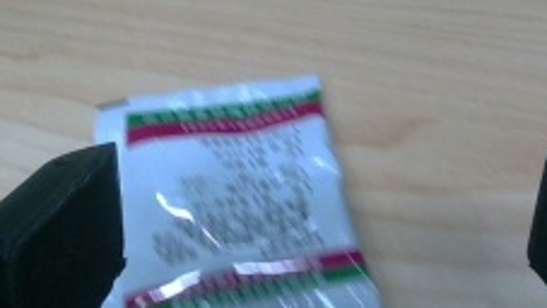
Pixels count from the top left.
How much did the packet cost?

The photo can't tell.

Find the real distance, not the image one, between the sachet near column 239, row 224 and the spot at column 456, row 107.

Around 7.8 centimeters, point to point.

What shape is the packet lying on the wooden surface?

Roughly rectangular

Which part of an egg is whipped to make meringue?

The egg white

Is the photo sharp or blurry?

The photo is blurry, so the printed text can't be read.

